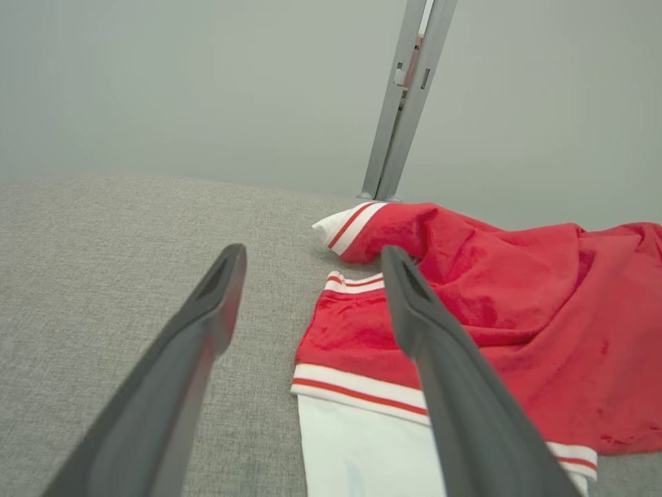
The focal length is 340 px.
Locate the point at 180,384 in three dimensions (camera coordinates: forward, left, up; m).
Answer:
(0.062, 0.029, -0.026)

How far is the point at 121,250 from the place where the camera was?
0.261 m

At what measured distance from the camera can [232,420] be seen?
6.85 inches

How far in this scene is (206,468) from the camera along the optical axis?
156 mm

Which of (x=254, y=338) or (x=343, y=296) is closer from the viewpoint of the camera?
(x=254, y=338)

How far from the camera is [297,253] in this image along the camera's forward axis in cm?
29.5

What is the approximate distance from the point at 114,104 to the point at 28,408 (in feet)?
2.084

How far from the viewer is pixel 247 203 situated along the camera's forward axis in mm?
364

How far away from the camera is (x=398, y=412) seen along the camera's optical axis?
190 mm

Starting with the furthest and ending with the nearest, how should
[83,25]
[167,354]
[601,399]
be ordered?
[83,25] > [601,399] > [167,354]

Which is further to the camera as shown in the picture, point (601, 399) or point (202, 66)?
point (202, 66)

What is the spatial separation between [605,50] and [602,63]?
2.2cm

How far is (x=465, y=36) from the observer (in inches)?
22.75

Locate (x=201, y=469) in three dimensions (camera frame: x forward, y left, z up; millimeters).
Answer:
(154, 61, -105)

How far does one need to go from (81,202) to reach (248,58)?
40.9 centimetres

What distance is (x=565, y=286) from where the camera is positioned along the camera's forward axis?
26.6cm

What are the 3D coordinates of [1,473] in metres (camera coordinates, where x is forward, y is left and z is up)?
(0.135, 0.150, -0.104)

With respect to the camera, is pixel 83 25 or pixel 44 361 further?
pixel 83 25

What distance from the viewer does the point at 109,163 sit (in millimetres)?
669

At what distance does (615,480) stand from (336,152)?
61.4cm

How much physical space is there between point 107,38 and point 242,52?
9.60 inches

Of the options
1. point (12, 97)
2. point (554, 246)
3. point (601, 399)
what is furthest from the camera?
point (12, 97)

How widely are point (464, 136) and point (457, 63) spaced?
0.455ft
